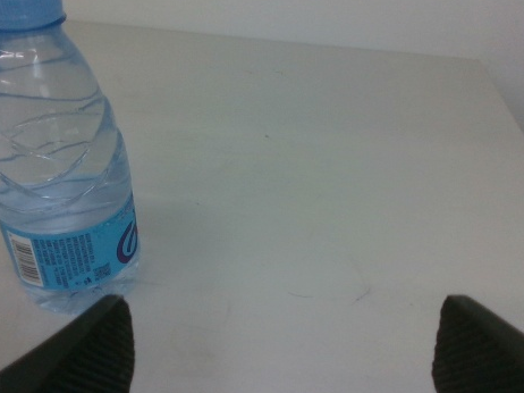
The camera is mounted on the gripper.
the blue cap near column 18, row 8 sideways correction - left: 94 mm
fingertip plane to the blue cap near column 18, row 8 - 96 mm
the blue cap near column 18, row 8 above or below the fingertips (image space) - above
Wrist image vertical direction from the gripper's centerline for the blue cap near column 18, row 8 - up
